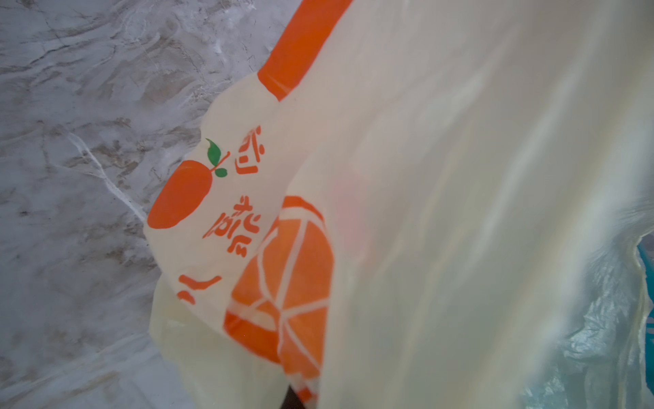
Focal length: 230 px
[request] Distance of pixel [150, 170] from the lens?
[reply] 0.220 m
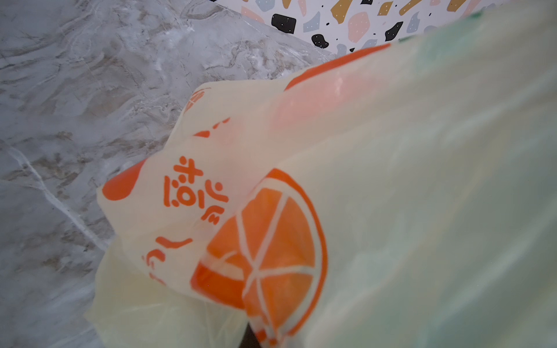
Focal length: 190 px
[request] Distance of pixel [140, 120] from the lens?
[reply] 0.252 m
